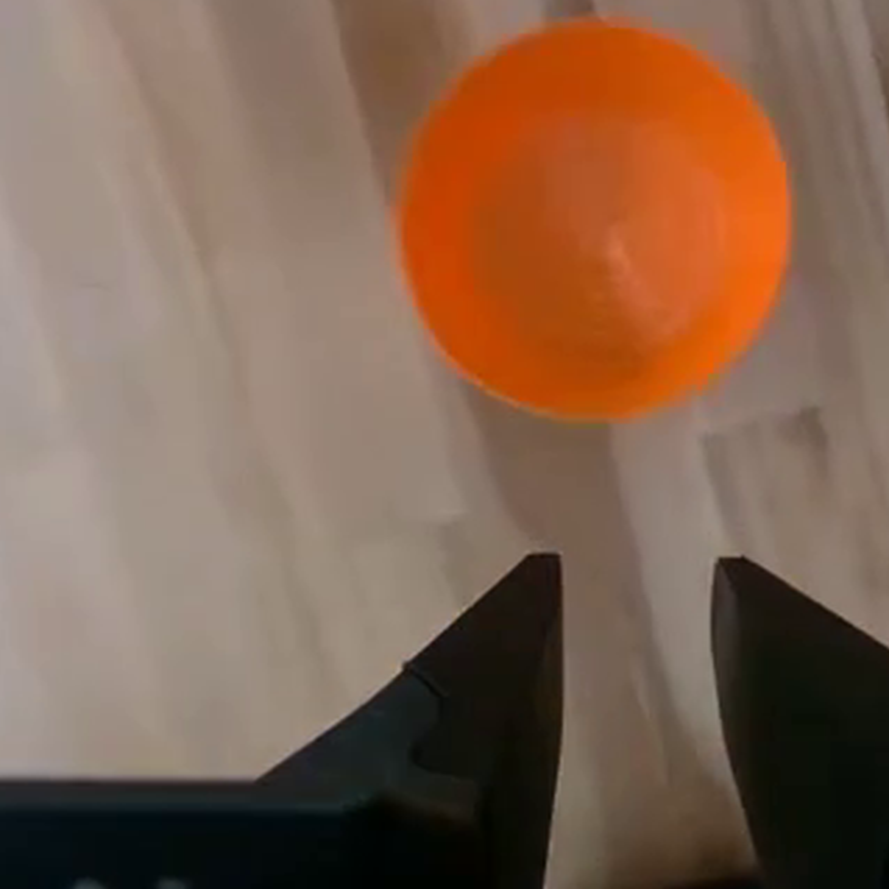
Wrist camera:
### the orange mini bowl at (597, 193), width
12.5 cm

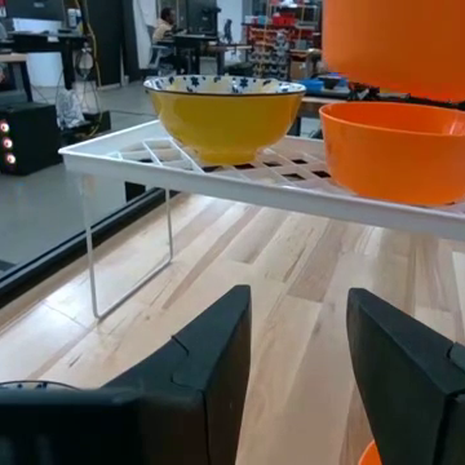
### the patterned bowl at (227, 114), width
9.6 cm

